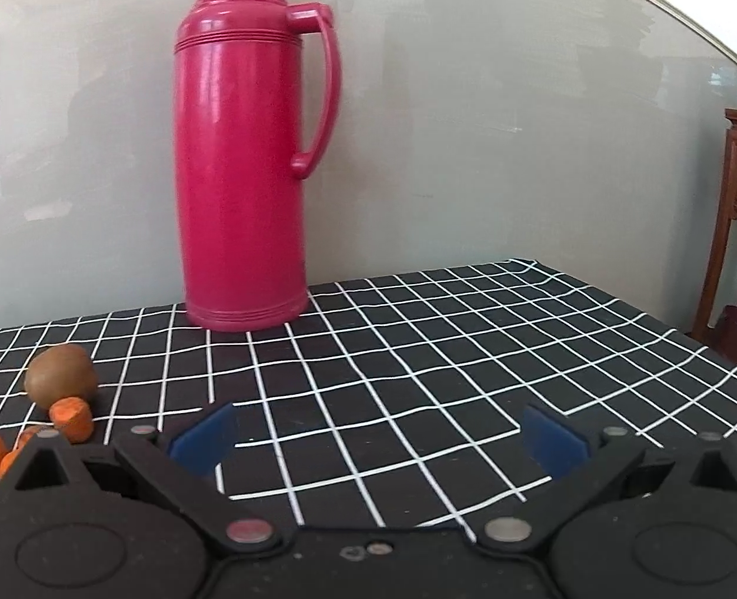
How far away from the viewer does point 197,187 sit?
37.7 centimetres

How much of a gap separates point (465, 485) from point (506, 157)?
1.654 feet

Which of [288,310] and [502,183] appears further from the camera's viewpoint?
[502,183]

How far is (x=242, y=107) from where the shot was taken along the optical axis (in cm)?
35.0

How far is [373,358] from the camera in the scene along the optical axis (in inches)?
14.48

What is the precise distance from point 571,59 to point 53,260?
80.1 cm

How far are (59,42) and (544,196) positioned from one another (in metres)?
0.716

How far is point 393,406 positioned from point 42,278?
444 millimetres

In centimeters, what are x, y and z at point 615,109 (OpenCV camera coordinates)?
(44.2, -34.4, 64.3)

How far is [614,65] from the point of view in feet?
2.007

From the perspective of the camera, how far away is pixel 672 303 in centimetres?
88.8

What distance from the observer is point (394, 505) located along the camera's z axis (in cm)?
21.6

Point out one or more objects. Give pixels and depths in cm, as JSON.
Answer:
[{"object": "black checked tablecloth", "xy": [449, 348], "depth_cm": 38.4}, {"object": "kiwi", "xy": [60, 375], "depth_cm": 25.2}]

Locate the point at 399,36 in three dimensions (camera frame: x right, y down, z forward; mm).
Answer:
(38, -335, 485)

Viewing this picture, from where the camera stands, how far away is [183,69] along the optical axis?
341 millimetres

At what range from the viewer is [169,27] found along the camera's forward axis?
38.9cm

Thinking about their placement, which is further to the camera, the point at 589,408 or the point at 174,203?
the point at 174,203
